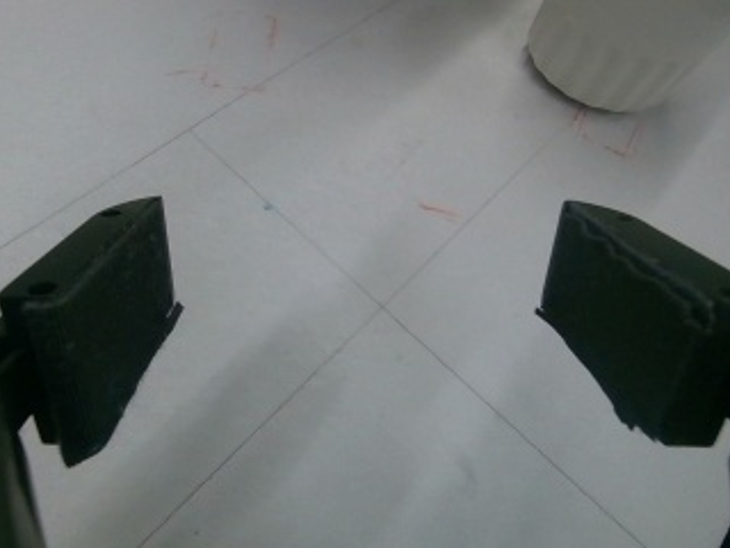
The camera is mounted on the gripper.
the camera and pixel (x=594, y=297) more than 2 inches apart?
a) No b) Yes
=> b) Yes
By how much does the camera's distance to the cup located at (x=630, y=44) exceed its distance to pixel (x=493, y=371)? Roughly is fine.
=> 1 inch
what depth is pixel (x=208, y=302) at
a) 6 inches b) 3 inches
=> a) 6 inches
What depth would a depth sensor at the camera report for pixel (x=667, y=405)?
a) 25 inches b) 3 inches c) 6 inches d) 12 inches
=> b) 3 inches
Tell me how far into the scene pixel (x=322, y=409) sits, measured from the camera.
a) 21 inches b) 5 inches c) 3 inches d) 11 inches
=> b) 5 inches
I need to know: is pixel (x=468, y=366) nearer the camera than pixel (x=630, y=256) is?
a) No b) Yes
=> a) No
